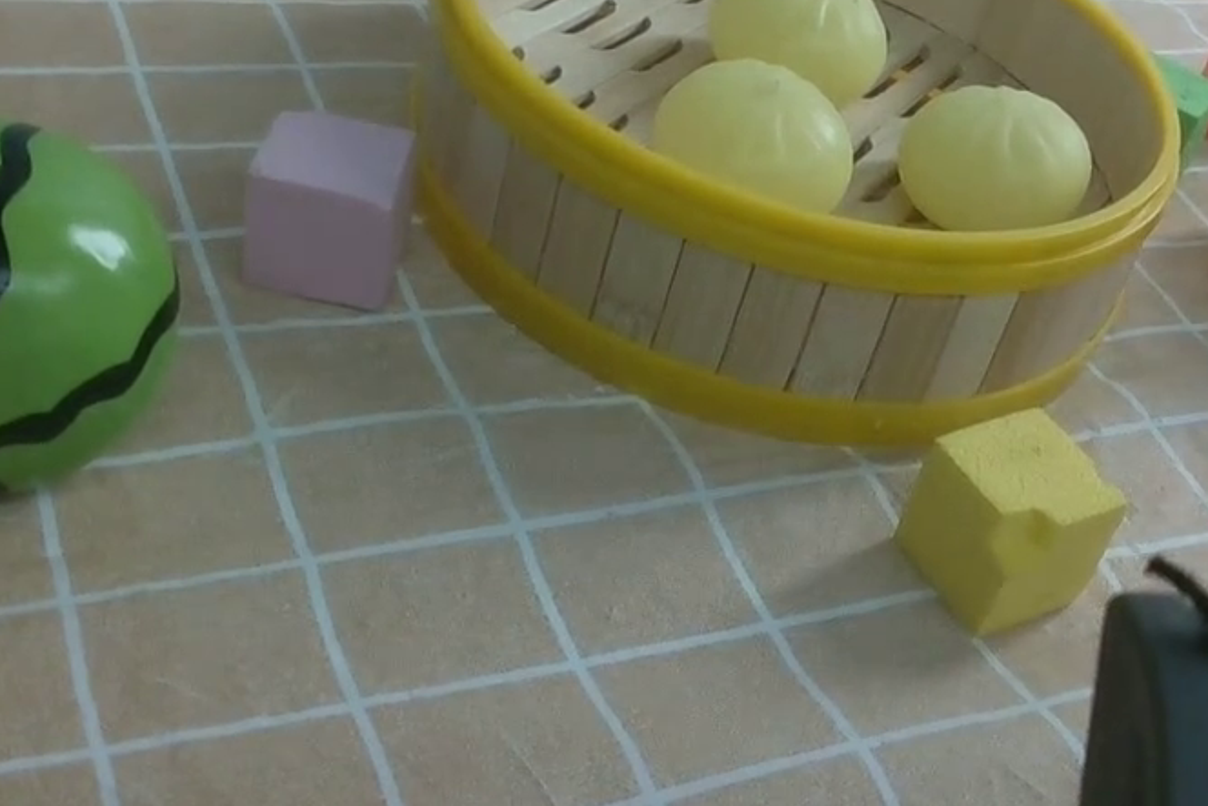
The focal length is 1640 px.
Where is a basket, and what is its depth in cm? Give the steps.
Pixel: (790, 299)
Opposite edges: (432, 60), (1147, 239)
Size in the image = √((1147 − 432)² + (239 − 60)²) = 737 px
True size ≈ 19.7 cm
Distance = focal length × true size ÷ size in the image = 1640 × 19.7 ÷ 737 = 43.8 cm
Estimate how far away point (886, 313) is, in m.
0.406
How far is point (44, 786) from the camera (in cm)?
30.1
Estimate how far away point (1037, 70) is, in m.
0.549
